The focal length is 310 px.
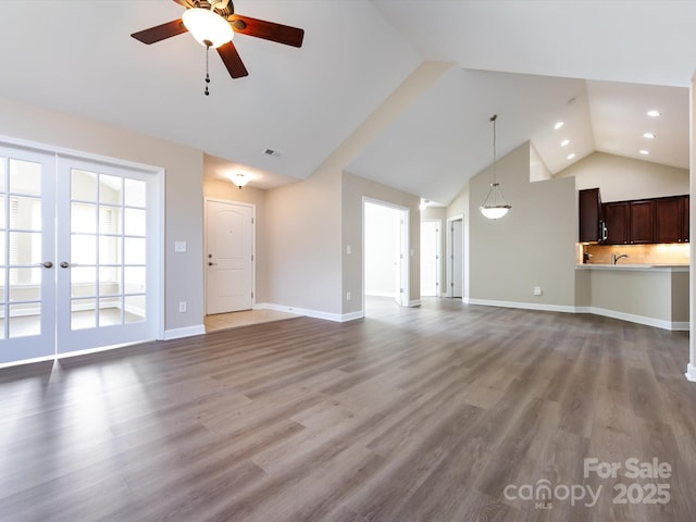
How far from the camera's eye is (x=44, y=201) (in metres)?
3.18

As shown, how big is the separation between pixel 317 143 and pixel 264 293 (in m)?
3.32

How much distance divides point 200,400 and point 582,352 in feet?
13.2

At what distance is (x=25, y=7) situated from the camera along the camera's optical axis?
7.93 ft

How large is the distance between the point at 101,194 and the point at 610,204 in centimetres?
1052

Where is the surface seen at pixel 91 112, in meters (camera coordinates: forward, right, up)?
(3.29, -2.73, 1.58)

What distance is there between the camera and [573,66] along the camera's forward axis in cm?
280

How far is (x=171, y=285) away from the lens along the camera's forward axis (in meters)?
4.00

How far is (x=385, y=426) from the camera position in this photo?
1.94m

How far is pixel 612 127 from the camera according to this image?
645 cm

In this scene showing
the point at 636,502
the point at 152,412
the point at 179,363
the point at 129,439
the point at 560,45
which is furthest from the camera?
the point at 179,363

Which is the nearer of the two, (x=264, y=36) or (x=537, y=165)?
(x=264, y=36)

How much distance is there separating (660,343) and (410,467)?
4.43m

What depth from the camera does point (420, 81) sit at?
14.3 feet

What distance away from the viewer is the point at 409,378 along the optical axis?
273 centimetres

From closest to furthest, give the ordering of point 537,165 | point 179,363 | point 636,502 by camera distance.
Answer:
point 636,502, point 179,363, point 537,165

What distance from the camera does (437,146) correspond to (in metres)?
5.69

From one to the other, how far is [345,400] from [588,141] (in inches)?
353

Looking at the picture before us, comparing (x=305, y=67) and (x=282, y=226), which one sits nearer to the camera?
(x=305, y=67)

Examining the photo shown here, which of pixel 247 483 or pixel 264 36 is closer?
pixel 247 483

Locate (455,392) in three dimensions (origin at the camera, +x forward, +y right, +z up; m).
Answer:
(2.46, 0.86, -1.05)

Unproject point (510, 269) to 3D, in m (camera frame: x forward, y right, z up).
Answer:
(6.90, 3.65, -0.18)

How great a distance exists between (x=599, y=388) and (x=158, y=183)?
202 inches
